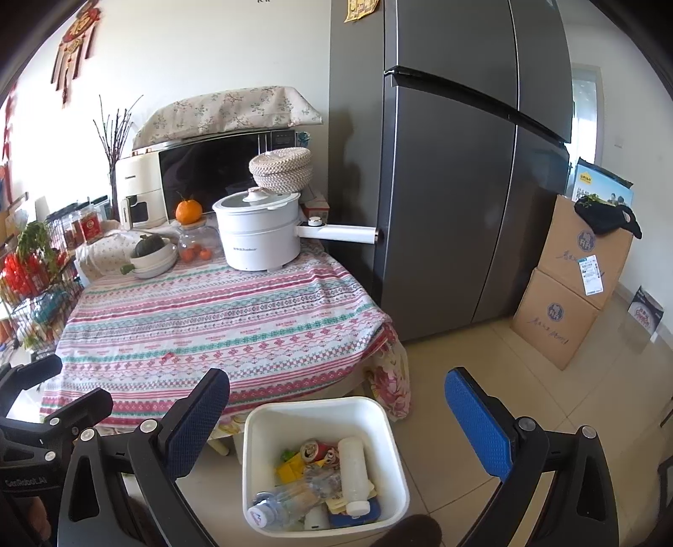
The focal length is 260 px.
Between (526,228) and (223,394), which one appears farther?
(526,228)

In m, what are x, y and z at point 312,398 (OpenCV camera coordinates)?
(-0.046, 0.182, 0.437)

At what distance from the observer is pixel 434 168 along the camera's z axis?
0.533 m

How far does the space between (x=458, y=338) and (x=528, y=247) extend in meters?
0.462

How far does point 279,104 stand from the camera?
59.7cm

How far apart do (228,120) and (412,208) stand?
588 mm

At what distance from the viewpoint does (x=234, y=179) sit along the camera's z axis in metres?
0.711

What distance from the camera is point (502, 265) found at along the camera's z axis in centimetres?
79.0

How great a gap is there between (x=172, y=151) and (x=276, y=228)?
0.457 meters

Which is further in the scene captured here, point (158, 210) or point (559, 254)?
point (158, 210)

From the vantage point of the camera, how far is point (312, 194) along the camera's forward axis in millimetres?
947

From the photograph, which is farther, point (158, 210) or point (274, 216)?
point (158, 210)

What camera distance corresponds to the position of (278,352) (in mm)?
429

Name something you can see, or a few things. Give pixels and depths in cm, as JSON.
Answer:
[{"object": "grey fridge", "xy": [454, 189], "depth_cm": 57.8}, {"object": "white electric pot", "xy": [261, 236], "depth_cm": 58.9}, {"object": "drink can", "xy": [313, 449], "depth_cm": 43.5}, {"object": "small red scrap", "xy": [169, 358], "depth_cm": 39.7}, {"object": "table", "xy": [219, 312], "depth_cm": 52.1}, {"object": "white bottle", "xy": [353, 471], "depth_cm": 39.9}]

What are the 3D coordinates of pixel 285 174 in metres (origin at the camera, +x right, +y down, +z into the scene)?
(-0.133, -0.304, 0.592)

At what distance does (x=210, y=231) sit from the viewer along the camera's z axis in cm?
68.4

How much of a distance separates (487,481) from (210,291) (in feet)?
2.831

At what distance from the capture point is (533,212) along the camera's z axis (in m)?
0.703
